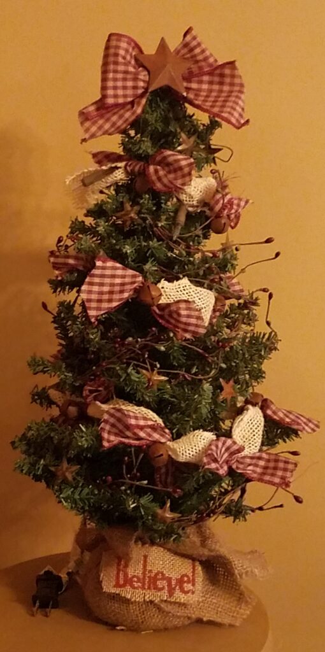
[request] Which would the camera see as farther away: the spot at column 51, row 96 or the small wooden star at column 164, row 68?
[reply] the spot at column 51, row 96
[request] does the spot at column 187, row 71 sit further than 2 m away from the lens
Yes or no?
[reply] no
